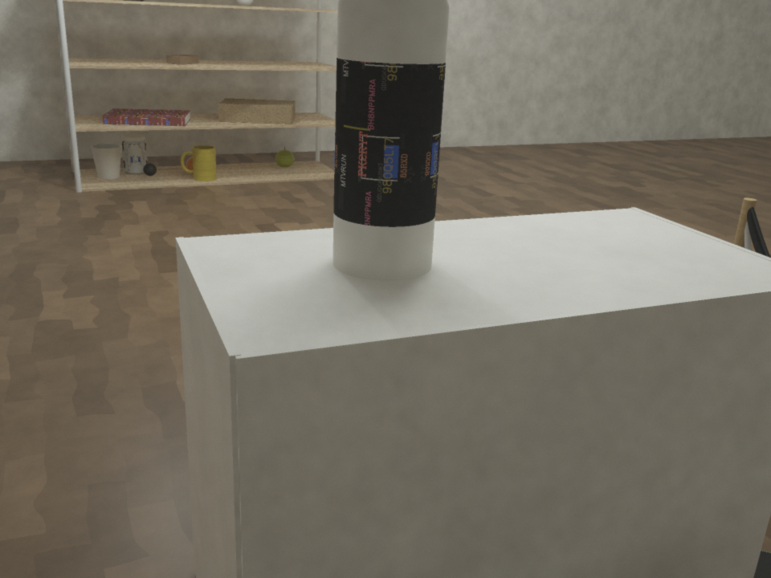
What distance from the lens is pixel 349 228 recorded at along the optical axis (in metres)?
0.532

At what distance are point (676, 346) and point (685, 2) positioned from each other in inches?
130.16

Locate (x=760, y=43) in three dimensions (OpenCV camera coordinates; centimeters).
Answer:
(180.7, -118.4, 359.7)

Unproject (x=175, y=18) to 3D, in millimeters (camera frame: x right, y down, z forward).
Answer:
(-712, -919, 2528)

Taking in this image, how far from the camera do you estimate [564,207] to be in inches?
86.77

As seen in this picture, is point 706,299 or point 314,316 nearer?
point 314,316

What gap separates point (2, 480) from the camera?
2.803ft

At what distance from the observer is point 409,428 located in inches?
18.48

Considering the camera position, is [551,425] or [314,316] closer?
[314,316]

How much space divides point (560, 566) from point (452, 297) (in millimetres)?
232

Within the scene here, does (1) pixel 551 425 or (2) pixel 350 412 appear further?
(1) pixel 551 425

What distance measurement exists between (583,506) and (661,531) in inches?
3.68

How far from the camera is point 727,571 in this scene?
0.655 metres

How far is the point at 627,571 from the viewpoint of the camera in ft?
1.975

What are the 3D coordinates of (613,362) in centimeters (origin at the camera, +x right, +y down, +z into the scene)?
(15.7, 5.1, 51.6)

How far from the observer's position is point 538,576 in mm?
564

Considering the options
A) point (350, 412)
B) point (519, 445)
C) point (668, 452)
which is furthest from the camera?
point (668, 452)

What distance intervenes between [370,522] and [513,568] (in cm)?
13.5

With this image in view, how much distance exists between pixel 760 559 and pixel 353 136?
2.035 feet

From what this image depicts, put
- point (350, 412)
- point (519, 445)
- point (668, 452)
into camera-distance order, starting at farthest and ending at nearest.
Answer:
point (668, 452)
point (519, 445)
point (350, 412)

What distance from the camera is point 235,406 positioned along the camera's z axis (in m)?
0.422

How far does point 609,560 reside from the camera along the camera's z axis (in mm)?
588

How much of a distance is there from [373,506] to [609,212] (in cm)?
42.3
